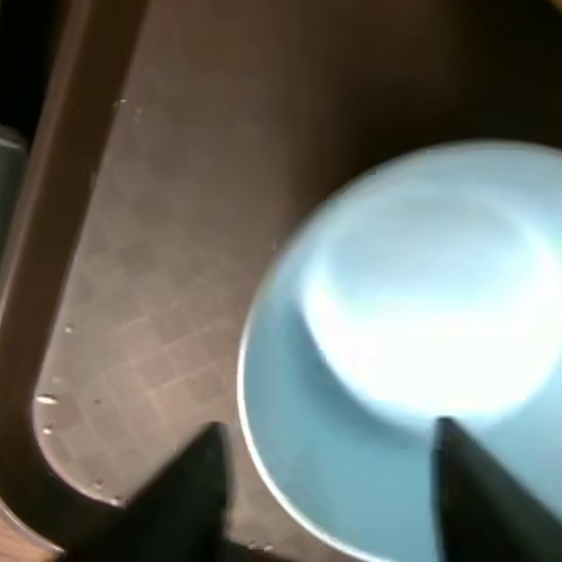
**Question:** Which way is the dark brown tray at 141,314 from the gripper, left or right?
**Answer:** left

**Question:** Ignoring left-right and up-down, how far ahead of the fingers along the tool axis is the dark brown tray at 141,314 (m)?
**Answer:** 0.080m

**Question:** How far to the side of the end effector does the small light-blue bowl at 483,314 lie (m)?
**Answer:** 0.053m right

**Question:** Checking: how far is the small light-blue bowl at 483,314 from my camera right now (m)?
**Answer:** 0.168m

